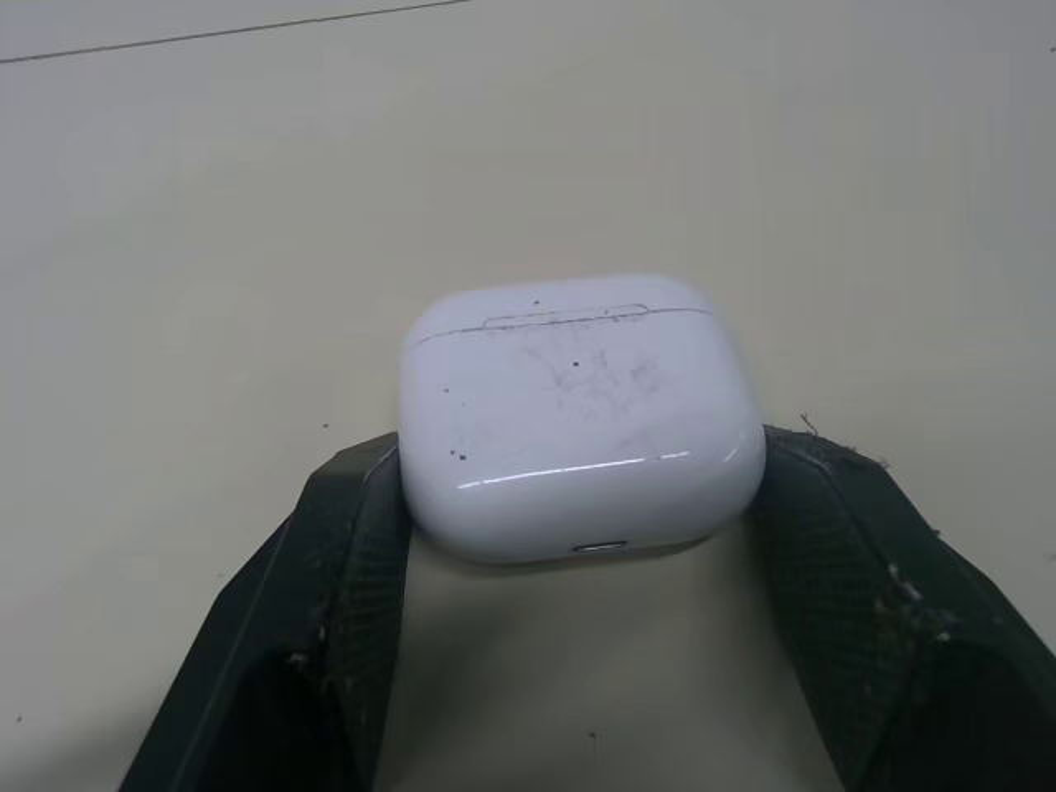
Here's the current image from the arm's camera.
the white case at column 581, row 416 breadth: 48 mm.
